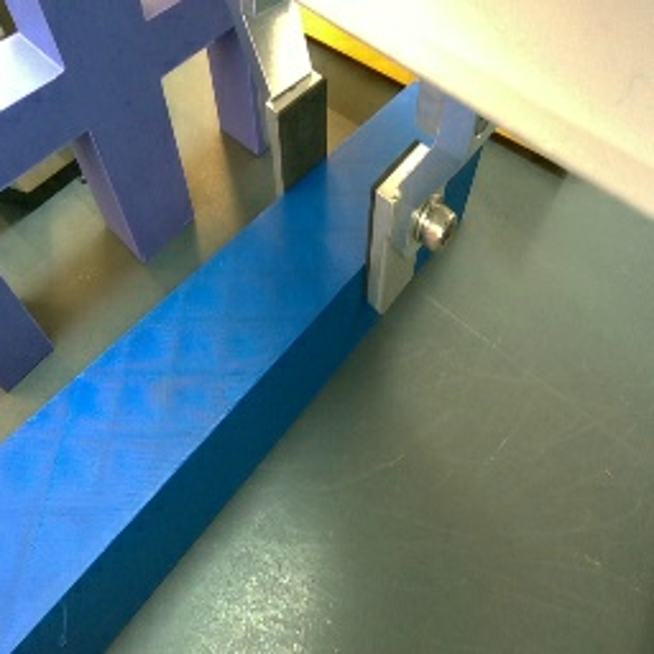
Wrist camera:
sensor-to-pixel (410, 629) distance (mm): 116
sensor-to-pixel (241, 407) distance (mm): 108
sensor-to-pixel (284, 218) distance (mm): 136
